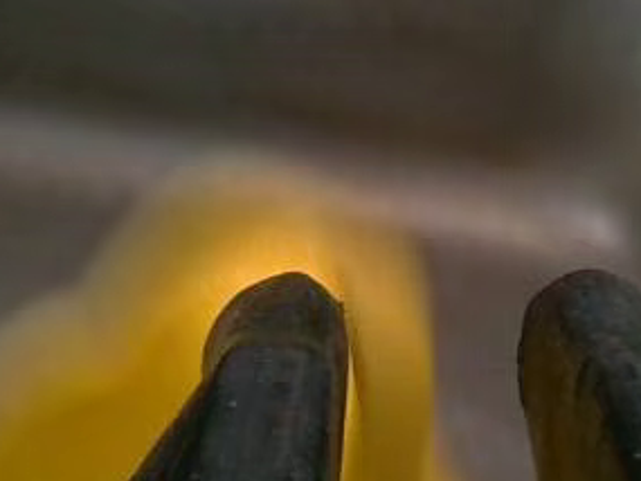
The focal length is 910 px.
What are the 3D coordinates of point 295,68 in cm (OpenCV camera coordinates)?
(-0.8, -5.3, 27.9)

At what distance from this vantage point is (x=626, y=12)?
0.249 meters

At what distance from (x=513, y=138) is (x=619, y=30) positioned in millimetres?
51

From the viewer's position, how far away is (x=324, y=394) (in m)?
0.073

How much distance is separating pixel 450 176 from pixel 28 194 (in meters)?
0.144

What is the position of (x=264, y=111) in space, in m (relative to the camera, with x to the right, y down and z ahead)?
(-0.019, -0.042, 0.294)

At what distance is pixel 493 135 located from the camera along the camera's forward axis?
0.293m

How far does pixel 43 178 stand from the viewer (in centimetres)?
30.8

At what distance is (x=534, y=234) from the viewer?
1.005ft

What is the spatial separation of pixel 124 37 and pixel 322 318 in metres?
0.209

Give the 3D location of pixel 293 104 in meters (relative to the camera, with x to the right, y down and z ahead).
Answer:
(-0.009, -0.044, 0.290)

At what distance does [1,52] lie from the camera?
0.932 feet

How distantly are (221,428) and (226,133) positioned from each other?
9.52 inches

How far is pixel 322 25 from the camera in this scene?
0.873 ft

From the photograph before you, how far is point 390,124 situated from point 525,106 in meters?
0.043

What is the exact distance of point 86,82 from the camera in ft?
0.952

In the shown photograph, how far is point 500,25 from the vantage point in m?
0.261

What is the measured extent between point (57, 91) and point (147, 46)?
0.038 m
